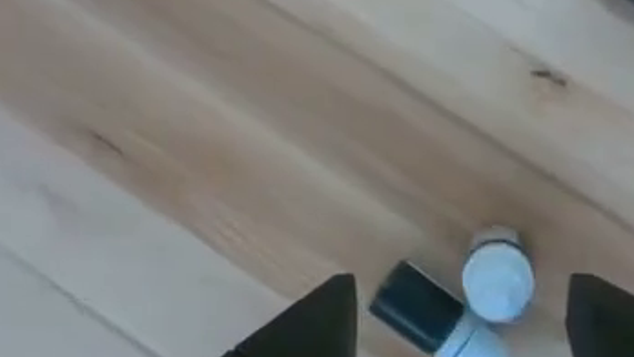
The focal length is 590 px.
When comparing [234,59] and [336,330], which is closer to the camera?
[336,330]

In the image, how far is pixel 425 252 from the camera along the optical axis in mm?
178

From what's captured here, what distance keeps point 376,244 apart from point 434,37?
0.065m

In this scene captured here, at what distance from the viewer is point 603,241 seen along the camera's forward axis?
6.37 inches

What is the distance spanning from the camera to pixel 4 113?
218 mm

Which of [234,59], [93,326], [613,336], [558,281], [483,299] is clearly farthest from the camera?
[93,326]

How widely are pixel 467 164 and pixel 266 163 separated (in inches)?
2.47

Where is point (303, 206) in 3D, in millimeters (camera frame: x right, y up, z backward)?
(-4, -9, -189)

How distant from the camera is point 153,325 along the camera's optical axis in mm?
209

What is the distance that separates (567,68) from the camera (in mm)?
161

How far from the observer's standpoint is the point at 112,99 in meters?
0.205

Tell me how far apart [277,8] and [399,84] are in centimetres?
4.4

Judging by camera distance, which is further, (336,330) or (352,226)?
(352,226)

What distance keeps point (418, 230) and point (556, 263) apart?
0.042 meters

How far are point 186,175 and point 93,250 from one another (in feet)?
0.144

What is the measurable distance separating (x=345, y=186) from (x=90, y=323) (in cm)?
10.4

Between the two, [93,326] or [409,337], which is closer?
[409,337]

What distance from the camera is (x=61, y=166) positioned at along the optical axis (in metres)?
0.214

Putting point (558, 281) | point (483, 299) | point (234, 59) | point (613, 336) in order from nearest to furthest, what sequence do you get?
point (613, 336)
point (483, 299)
point (558, 281)
point (234, 59)

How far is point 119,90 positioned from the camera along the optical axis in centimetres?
20.4

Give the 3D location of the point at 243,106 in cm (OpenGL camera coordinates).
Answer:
(-2.2, 2.2, -19.2)

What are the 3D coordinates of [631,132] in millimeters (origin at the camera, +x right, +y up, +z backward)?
(89, 13, -157)

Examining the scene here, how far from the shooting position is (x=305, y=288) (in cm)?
19.2
